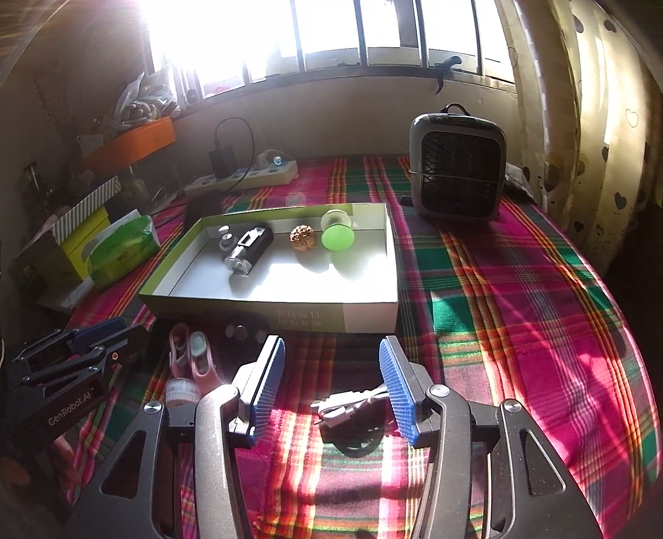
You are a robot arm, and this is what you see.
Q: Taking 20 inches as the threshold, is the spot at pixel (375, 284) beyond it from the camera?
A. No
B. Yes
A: A
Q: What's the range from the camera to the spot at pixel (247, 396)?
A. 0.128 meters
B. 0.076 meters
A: B
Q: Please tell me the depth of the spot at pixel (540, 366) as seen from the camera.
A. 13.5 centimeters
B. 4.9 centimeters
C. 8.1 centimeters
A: A
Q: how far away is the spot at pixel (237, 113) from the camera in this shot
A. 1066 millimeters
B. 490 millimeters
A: B
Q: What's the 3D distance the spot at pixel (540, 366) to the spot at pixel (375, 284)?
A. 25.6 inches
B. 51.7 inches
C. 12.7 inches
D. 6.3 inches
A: D
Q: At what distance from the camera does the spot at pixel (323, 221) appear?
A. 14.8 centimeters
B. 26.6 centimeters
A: B
